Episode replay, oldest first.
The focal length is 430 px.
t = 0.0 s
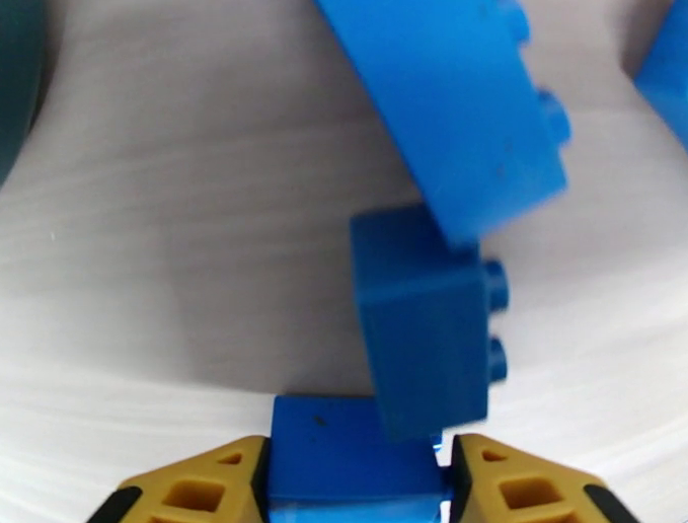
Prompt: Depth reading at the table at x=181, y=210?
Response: The camera is 3.3in from the table at x=181, y=210.

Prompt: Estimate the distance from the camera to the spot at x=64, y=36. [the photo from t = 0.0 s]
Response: It's roughly 2.6in from the lens.

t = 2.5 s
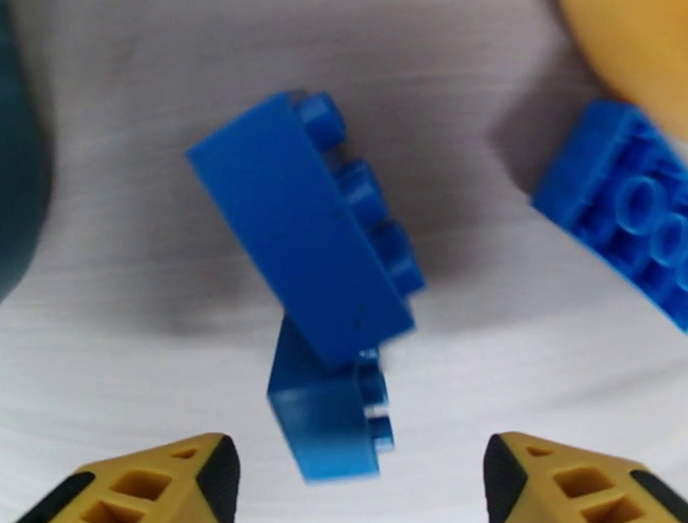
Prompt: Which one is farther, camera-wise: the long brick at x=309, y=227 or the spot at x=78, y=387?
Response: The spot at x=78, y=387 is farther.

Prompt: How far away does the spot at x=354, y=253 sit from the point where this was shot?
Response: The depth is 2.7in.

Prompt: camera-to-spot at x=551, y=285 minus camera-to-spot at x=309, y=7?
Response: Around 1.1in, I think.

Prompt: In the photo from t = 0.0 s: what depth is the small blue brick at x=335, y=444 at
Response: I'd estimate 3.4in.

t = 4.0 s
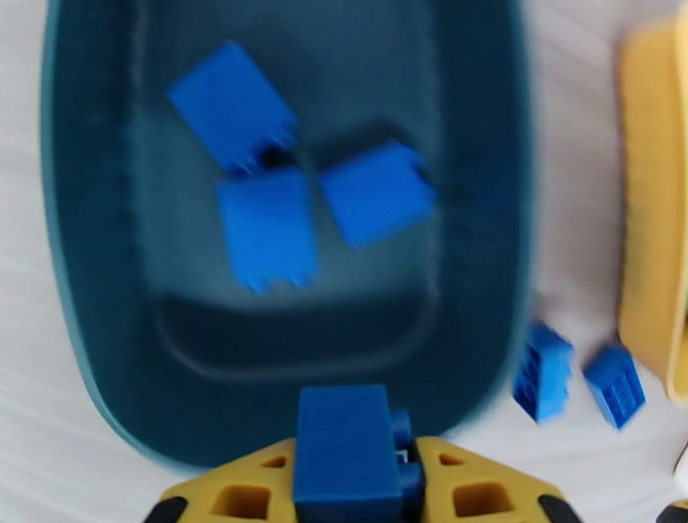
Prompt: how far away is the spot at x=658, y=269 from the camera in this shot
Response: Somewhere near 7.3in.

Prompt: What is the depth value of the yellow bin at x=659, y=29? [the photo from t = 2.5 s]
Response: 1.8in, roughly.

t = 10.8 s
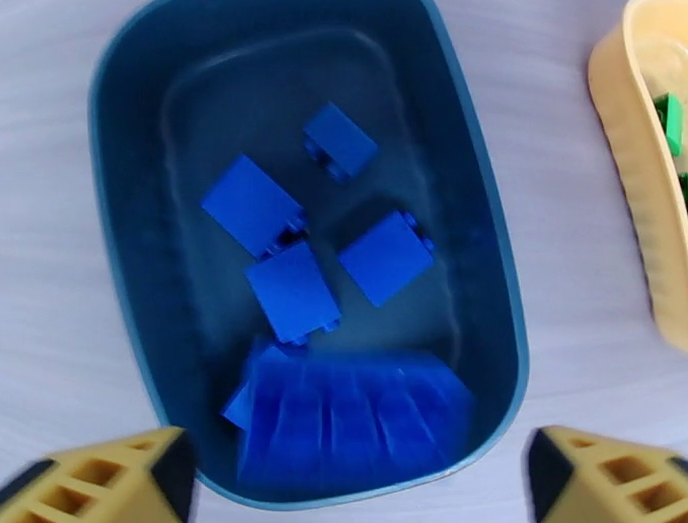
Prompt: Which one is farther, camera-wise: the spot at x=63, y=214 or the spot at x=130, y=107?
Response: The spot at x=63, y=214 is further.

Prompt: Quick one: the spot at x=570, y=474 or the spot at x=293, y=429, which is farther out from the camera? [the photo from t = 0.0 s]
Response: The spot at x=293, y=429, I'd say.

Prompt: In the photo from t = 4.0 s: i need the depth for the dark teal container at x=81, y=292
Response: That's 5.0in.

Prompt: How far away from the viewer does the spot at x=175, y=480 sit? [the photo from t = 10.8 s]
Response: It's about 3.2in away.

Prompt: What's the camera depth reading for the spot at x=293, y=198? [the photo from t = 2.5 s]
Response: Depth: 2.6in.

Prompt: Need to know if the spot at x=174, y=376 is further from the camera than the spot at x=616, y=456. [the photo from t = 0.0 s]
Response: no

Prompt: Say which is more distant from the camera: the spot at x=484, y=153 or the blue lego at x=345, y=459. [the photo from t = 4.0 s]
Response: Probably the spot at x=484, y=153.

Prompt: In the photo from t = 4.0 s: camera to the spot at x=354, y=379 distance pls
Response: The depth is 7.9in.

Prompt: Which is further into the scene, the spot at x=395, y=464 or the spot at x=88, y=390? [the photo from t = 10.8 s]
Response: The spot at x=88, y=390.

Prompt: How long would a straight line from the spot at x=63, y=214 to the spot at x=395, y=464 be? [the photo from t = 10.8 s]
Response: Around 9.4in.

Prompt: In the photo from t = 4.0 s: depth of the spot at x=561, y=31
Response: 7.3in.

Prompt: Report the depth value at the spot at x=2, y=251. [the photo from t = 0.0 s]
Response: It's 3.4in away.

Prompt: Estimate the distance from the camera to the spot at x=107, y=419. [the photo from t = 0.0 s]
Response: 4.4in or so.

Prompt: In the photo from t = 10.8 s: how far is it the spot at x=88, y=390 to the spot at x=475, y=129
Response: Looks like 10.5in.

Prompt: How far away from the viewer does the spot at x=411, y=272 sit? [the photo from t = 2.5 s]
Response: 3.0in, roughly.

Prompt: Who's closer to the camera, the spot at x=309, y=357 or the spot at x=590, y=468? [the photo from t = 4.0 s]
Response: The spot at x=309, y=357 is nearer the lens.

